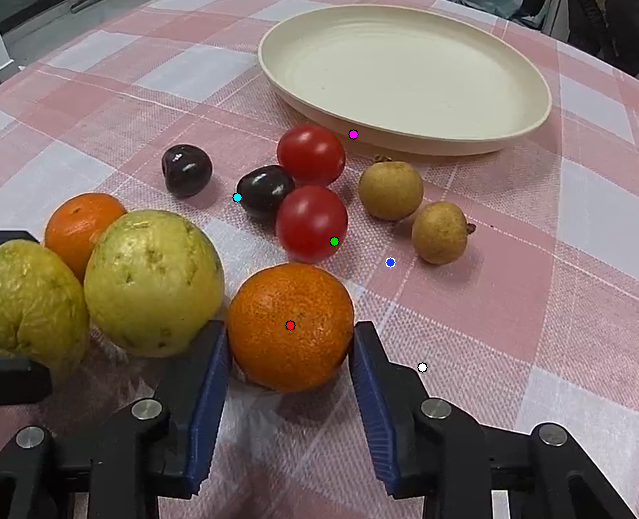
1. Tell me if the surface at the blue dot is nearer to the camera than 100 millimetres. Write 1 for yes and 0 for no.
0
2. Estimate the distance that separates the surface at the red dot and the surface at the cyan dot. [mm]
About 75 millimetres
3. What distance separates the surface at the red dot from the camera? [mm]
About 108 millimetres
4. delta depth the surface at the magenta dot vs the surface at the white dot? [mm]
About 46 millimetres
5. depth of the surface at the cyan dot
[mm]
About 163 millimetres
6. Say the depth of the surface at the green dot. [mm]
About 145 millimetres
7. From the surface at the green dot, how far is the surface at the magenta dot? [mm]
About 64 millimetres
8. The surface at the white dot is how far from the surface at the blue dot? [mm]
About 45 millimetres
